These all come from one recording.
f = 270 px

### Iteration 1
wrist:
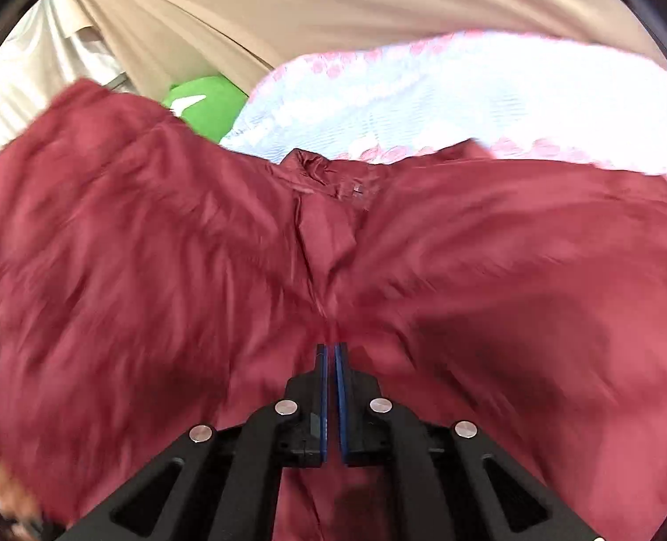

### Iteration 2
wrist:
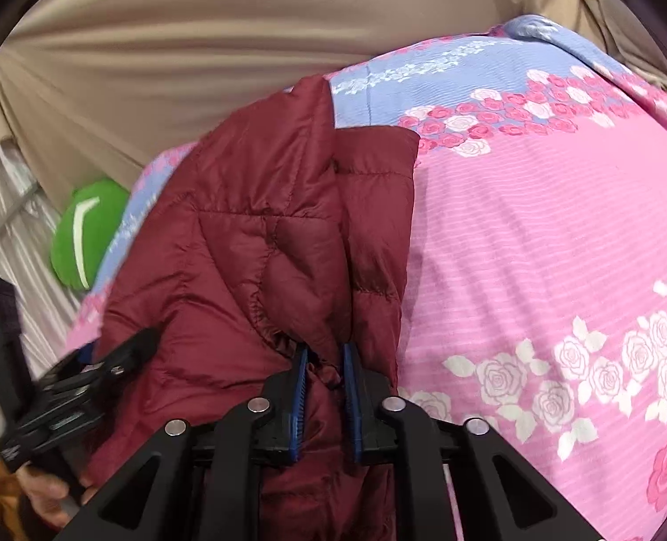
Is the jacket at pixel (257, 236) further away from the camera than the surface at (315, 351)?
yes
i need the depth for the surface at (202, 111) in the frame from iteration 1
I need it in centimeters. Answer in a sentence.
Its depth is about 54.5 cm.
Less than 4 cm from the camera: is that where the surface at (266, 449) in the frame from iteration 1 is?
no
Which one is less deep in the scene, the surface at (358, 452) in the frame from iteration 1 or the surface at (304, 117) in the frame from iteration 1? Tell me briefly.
The surface at (358, 452) in the frame from iteration 1.
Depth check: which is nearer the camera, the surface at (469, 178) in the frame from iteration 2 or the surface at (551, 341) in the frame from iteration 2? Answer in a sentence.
That would be the surface at (551, 341) in the frame from iteration 2.
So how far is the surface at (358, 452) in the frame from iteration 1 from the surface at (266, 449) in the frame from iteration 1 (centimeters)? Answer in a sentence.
My estimate is 2.5 cm.
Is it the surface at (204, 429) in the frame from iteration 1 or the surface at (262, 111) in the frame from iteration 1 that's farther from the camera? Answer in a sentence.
The surface at (262, 111) in the frame from iteration 1, it's more distant.
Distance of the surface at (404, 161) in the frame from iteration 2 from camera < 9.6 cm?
no
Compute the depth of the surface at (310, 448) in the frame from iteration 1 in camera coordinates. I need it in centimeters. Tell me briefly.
About 6.2 cm from the camera.
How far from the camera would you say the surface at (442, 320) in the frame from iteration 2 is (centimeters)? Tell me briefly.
Maybe 13.3 cm.
